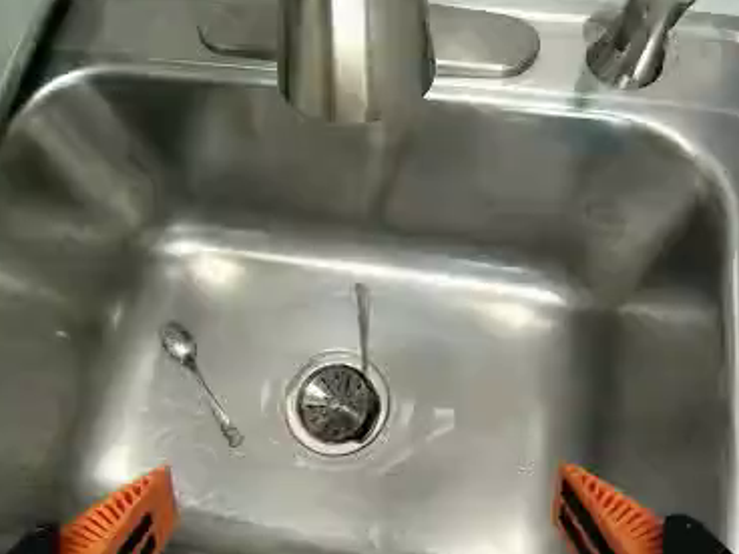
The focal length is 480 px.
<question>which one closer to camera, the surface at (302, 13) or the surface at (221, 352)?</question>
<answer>The surface at (302, 13) is in front.</answer>
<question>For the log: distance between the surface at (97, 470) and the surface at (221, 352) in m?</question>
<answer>Best guess: 0.18 metres.</answer>
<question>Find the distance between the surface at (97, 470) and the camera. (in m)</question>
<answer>Estimated at 0.47 metres.</answer>
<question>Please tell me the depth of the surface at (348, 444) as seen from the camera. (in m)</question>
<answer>It's 0.49 metres away.</answer>
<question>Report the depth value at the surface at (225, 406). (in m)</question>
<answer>The depth is 0.50 metres.</answer>
